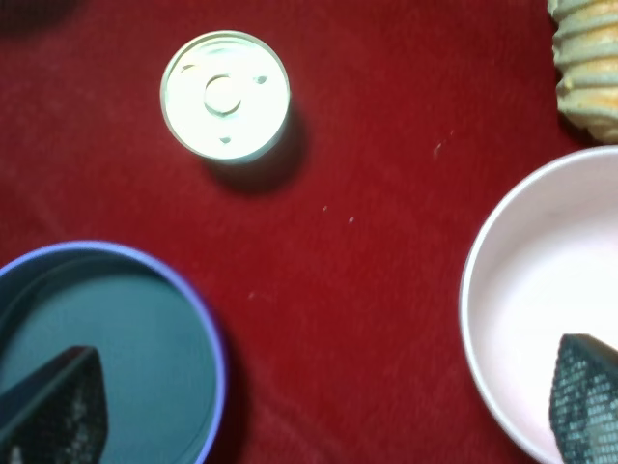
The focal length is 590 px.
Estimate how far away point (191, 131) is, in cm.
31.3
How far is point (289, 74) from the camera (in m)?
0.35
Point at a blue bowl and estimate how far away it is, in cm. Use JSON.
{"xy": [103, 295], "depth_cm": 33.7}
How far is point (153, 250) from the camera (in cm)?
34.1
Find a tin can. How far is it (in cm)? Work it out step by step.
Position in the image: (224, 84)
Endpoints: (225, 31), (225, 162)
Size in the image = 162 - 31 = 131 px
Real size ≈ 7.0 cm
Depth = focal length * real size / size in the image = 590 * 7.0 / 131 = 31.5 cm
